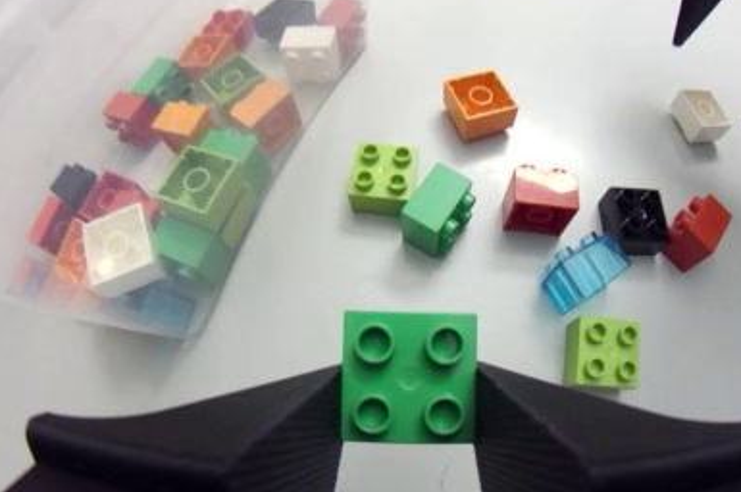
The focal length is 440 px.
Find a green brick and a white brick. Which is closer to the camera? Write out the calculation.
Green brick: pixel (410, 377), depth ~ 9.6 cm
White brick: pixel (699, 114), depth ~ 22.8 cm
Comparison: 9.6 < 22.8
Answer: green brick
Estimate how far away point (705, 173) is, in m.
0.233
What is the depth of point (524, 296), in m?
0.207
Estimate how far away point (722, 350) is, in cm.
19.3
